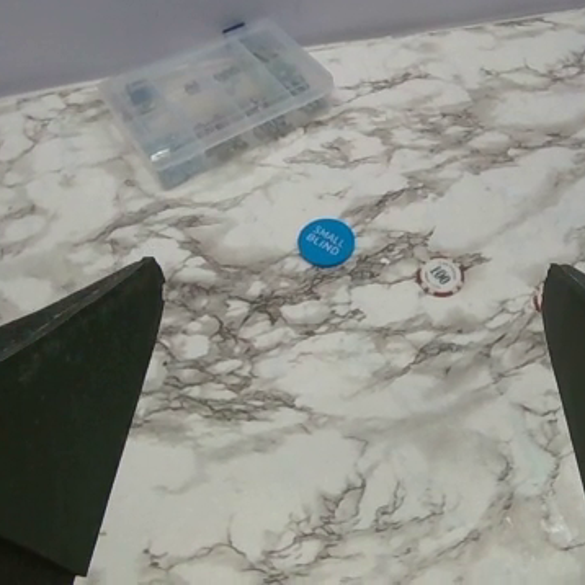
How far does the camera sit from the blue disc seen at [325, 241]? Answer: Depth: 56.6 cm.
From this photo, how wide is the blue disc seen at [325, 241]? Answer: Roughly 4.9 cm.
